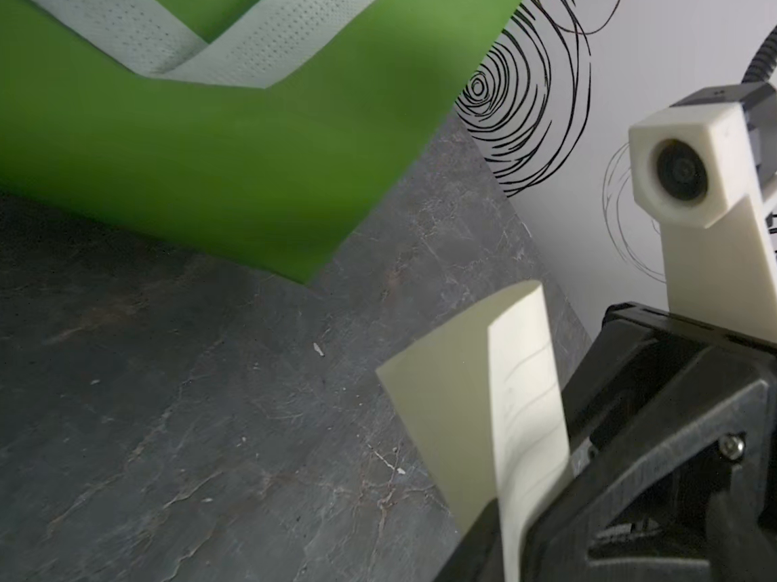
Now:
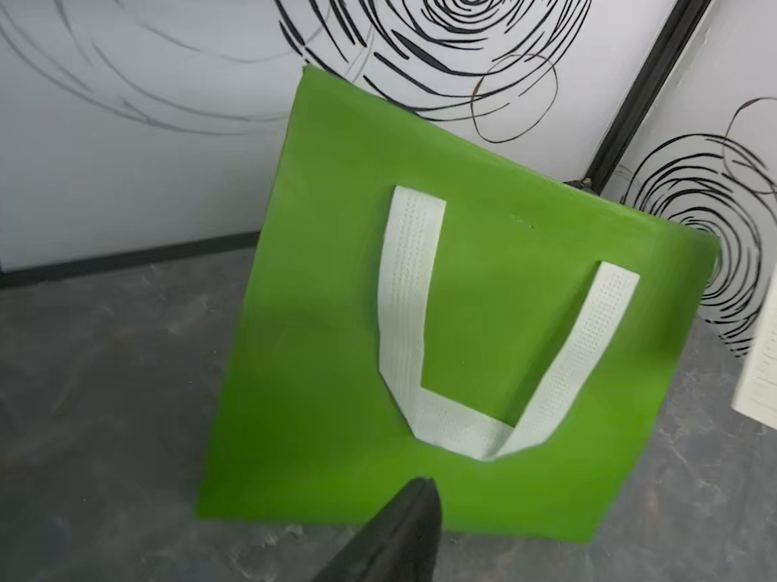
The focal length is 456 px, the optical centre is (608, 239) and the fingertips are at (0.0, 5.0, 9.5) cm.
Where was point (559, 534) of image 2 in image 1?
[261, 261]
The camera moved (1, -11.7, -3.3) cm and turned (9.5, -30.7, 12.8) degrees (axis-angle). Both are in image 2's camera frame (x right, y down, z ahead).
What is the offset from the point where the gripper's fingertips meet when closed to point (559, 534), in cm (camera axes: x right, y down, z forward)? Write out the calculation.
In image 1: (261, 261)
Lens distortion: small, but non-square pixels can throw off triangulation
Estimated depth ≈ 31.2 cm
Right of the camera ≈ -3.3 cm
Down from the camera ≈ 18.9 cm
Offset = (right, down, depth) - fingertips = (-3.3, 18.9, 31.2) - (0.0, 5.0, 9.5) = (-3.3, 13.9, 21.7) cm
Is that point where the fingertips would close? no
